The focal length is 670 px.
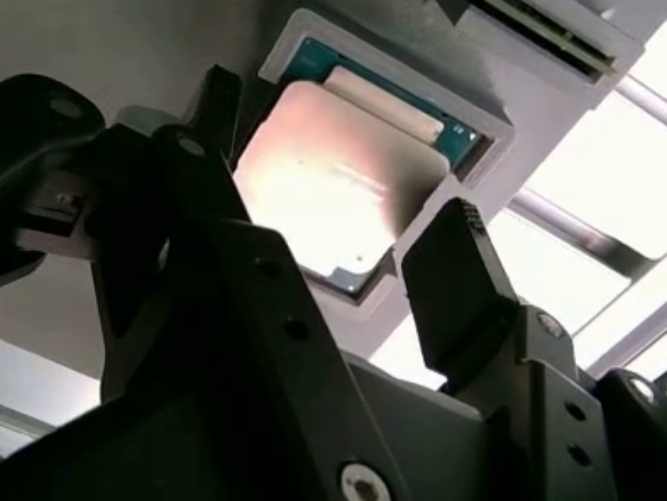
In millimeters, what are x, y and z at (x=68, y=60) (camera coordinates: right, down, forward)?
(-61, -44, 148)

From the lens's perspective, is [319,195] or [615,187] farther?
[615,187]

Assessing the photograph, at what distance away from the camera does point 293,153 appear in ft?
0.49

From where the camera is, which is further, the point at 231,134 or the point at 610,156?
the point at 610,156

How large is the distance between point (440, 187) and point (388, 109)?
3.2 cm

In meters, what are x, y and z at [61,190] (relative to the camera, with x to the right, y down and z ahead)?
(-0.042, -0.009, 0.100)

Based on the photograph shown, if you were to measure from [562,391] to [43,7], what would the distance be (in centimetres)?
12.9

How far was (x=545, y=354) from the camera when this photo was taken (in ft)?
0.37

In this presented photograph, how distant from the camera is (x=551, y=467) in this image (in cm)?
8.4

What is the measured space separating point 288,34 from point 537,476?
0.312 ft

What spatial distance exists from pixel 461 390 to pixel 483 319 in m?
0.01

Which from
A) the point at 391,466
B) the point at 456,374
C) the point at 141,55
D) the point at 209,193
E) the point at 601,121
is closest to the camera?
the point at 391,466

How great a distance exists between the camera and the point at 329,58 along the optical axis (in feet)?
0.46

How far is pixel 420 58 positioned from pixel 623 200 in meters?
0.07

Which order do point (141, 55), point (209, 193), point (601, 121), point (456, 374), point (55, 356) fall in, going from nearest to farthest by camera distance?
point (209, 193) < point (456, 374) < point (141, 55) < point (601, 121) < point (55, 356)

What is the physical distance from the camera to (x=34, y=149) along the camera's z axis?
9.1 centimetres

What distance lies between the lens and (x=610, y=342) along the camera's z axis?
21.9cm

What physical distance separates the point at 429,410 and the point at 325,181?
0.07 meters

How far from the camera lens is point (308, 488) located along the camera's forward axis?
6.3 cm

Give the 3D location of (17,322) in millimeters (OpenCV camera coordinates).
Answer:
(-94, 22, 194)

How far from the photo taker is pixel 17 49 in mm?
146

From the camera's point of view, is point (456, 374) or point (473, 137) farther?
point (473, 137)

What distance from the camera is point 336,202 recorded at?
15.7cm
